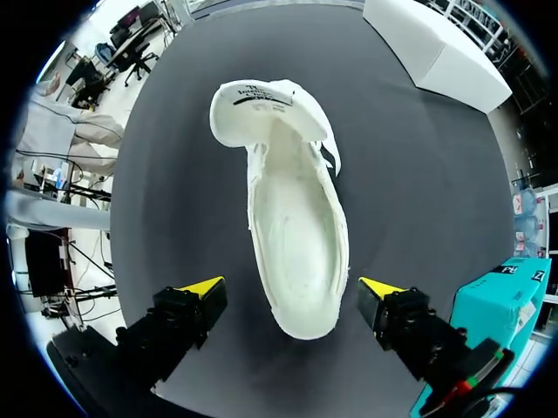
measured depth of pixel <199, 182>:
24.2cm
pixel <396, 73> range from camera:
24.4cm
pixel <139, 238> z-depth:
24.1cm
pixel <272, 343> depth (from camera):
21.4cm
depth of pixel <353, 335>:
20.8cm
